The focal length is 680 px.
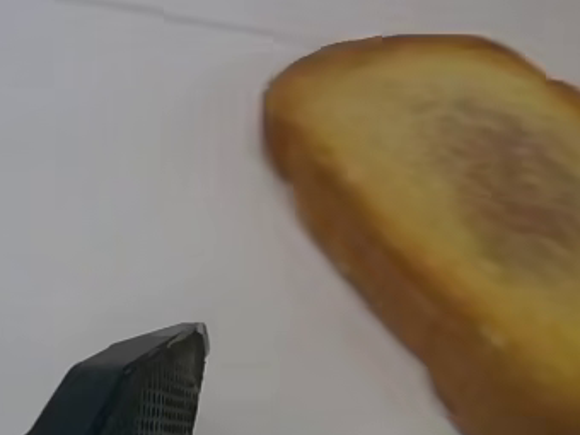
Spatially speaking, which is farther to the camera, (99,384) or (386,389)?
(386,389)

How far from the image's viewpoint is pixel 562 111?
0.685 feet

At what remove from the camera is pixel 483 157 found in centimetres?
18.2

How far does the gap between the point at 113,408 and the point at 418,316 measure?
0.283 feet

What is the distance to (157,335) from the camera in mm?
92

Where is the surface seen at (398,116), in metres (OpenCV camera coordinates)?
(0.030, -0.028, 0.191)

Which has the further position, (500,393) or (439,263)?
(439,263)

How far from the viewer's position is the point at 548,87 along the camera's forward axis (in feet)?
0.716

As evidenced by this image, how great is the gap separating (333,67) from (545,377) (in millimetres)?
115

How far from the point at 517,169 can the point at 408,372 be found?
6.8 cm

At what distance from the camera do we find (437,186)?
0.555 ft

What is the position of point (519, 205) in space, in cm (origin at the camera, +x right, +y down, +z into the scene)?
(5.8, -0.3, 16.9)

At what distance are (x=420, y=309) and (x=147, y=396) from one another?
0.077 meters

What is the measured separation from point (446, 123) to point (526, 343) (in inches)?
3.10

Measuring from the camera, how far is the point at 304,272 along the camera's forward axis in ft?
0.546

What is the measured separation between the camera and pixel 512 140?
192mm

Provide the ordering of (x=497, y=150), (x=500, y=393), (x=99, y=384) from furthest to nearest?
1. (x=497, y=150)
2. (x=500, y=393)
3. (x=99, y=384)

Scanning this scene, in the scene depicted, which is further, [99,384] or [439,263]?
[439,263]

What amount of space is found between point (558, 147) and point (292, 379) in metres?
0.107

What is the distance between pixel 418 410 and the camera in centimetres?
14.1

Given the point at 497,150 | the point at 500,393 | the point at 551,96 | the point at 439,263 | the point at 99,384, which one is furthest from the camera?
the point at 551,96

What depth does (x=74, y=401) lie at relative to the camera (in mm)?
71

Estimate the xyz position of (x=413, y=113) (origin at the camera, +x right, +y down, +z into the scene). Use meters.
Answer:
(0.035, -0.029, 0.193)
